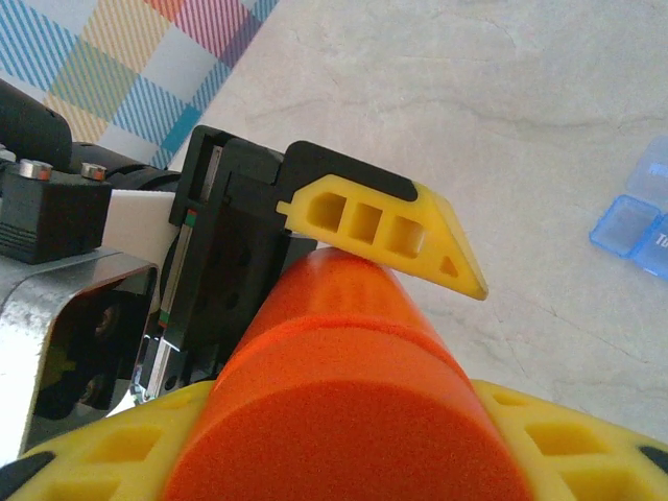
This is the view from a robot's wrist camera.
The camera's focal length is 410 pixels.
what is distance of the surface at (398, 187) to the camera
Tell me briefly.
114mm, roughly.

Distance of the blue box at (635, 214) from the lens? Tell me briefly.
Depth: 275mm.

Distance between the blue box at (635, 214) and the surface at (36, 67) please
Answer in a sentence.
They're about 670mm apart.

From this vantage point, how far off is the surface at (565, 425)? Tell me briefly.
Around 70mm.

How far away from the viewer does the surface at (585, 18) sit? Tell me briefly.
340mm or so.

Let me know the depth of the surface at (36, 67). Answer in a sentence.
That's 524mm.

